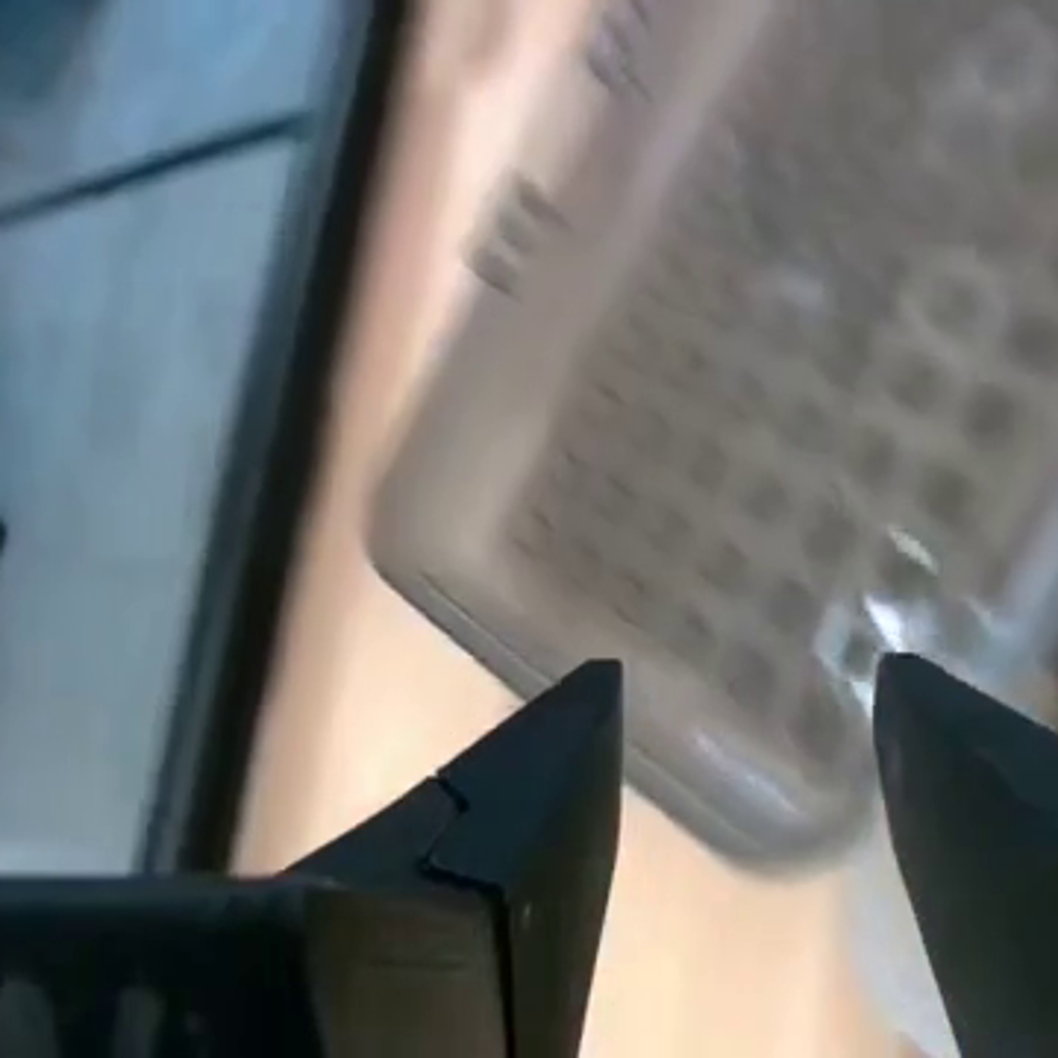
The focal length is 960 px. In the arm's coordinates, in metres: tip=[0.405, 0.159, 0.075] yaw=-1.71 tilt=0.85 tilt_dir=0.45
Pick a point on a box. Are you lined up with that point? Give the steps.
Box: pixel (900, 442)
Spot straight below the gripper: (957, 760)
Offset right in the picture ≈ -0.004 m
Offset up in the picture ≈ 0.062 m
Picture right, in the arm's axes = (cos(yaw), sin(yaw)) = (cos(-1.71), sin(-1.71)) = (-0.139, -0.990)
Picture up, in the arm's axes = (-sin(yaw), cos(yaw)) = (0.990, -0.139)
Move = offset right × picture right + offset up × picture up = -0.004 × (-0.139, -0.990) + 0.062 × (0.990, -0.139) = (0.062, -0.005) m
Target = tip + move = (0.405, 0.159) + (0.062, -0.005) = (0.467, 0.154) m
Length of the move = √(0.062² + (-0.005)²) = 0.062 m
Lined up (within 0.02 m)? 0.062 ≥ 0.02, so no
